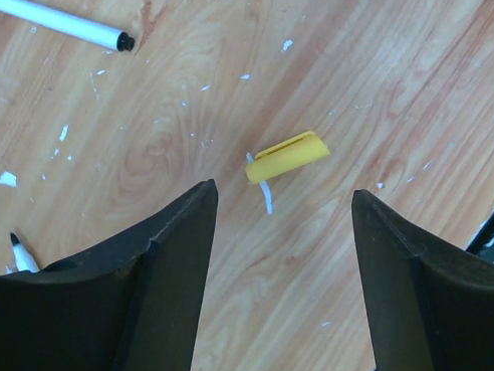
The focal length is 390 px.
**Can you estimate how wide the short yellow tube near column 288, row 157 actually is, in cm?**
1.5 cm

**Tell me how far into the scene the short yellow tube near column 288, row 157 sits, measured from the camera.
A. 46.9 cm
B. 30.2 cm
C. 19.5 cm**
C

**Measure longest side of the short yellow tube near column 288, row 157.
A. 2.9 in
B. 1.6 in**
B

